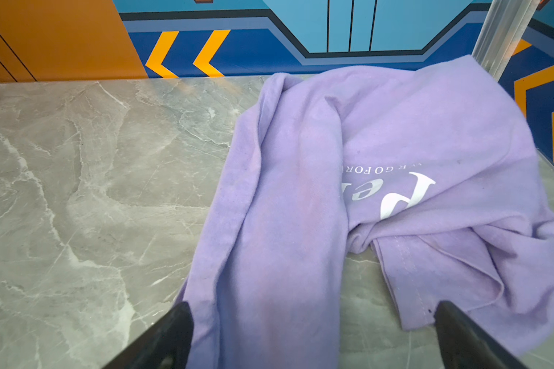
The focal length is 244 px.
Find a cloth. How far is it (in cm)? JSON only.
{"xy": [407, 143], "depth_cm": 23.3}
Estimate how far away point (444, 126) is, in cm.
23.1
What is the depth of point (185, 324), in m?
0.09
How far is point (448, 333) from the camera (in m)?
0.09
